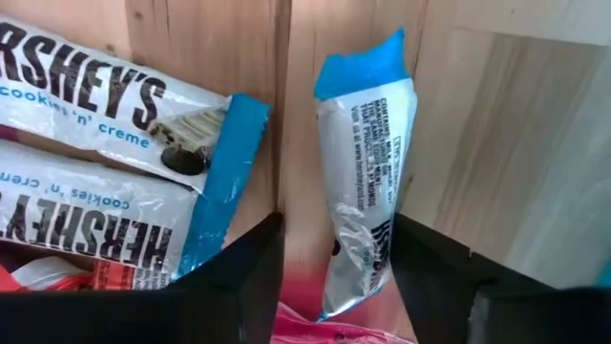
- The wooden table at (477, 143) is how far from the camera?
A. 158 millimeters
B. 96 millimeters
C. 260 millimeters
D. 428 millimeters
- B.
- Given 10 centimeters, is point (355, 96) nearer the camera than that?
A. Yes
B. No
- A.
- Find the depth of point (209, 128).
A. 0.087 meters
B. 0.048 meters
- A.
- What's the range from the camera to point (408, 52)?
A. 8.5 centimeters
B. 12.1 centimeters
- A.
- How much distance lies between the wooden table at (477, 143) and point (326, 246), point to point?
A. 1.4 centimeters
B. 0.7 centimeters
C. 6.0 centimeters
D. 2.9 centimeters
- C.
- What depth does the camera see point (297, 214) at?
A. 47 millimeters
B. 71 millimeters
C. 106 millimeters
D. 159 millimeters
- C.
